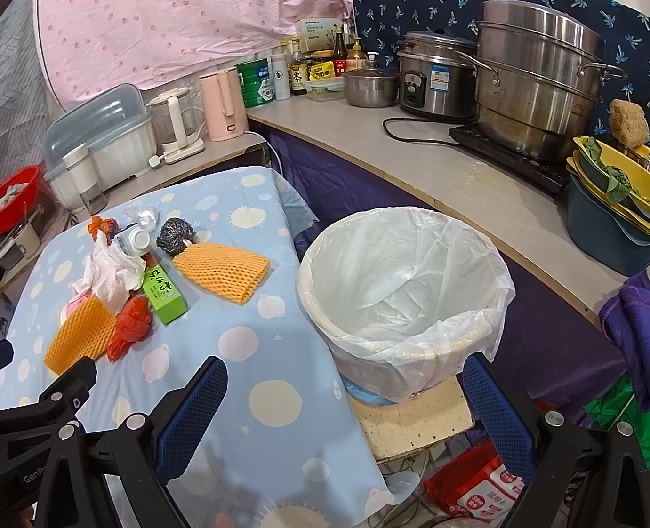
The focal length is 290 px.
**Question:** what is distance of the lined bin near (x=404, y=300) to the camera
(1) 332 millimeters (2) 814 millimeters (3) 520 millimeters
**Answer:** (3)

**Question:** what is distance of the spot at pixel (x=201, y=260) to the camera
(1) 377 millimeters (2) 959 millimeters (3) 237 millimeters (4) 601 millimeters
**Answer:** (1)

**Question:** what is distance of the spot at pixel (x=332, y=131) to the camera
(1) 1039 millimeters (2) 667 millimeters
**Answer:** (2)

**Question:** what is distance of the spot at pixel (x=365, y=478) to the camera
(1) 207 millimeters (2) 369 millimeters
**Answer:** (1)

**Question:** what is distance of the spot at pixel (x=311, y=492) to the camera
(1) 521 millimeters (2) 122 millimeters (3) 321 millimeters (4) 198 millimeters
**Answer:** (4)

